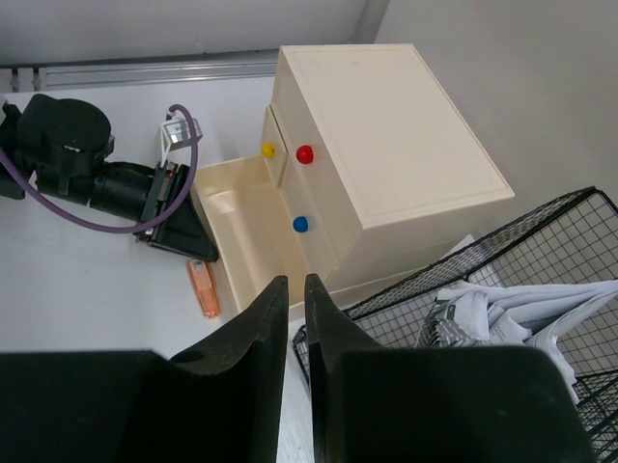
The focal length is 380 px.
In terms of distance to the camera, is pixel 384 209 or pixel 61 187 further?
pixel 61 187

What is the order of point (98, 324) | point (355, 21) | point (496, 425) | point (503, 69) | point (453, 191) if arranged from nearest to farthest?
1. point (496, 425)
2. point (453, 191)
3. point (98, 324)
4. point (503, 69)
5. point (355, 21)

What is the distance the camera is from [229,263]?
523mm

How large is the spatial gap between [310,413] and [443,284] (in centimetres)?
27.3

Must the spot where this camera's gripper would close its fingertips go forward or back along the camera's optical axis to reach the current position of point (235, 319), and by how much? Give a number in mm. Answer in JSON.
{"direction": "back", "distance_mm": 50}

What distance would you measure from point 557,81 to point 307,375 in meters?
0.499

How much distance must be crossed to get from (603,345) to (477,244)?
0.255 m

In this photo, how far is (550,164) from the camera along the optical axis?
52.3 cm

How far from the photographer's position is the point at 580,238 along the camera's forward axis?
1.575ft

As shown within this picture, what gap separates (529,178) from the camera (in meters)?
0.558

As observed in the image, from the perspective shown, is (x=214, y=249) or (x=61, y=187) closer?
(x=61, y=187)

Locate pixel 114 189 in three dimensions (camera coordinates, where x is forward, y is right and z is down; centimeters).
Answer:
(41.5, -21.5, -4.9)

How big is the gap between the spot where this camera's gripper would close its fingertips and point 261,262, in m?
0.392

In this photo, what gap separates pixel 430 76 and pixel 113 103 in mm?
494

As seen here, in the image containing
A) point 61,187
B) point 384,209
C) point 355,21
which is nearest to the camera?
point 384,209

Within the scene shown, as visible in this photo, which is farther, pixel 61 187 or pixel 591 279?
pixel 591 279

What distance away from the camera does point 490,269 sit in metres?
0.578

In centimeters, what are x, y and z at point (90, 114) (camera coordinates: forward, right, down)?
(36.6, -21.4, -11.6)

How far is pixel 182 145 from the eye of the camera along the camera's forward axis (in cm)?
46.3

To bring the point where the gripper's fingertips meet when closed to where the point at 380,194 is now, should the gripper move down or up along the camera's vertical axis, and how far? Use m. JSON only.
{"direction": "up", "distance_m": 0.054}

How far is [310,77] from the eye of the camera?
38.6 centimetres

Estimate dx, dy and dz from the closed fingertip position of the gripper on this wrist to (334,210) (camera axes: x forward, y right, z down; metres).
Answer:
(0.204, 0.027, -0.041)

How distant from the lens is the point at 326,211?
0.371m

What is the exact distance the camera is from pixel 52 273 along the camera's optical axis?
466 millimetres

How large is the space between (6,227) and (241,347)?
54.9 centimetres

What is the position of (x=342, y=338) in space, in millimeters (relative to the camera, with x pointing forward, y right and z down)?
(85, 7, 23)

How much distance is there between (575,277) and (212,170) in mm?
505
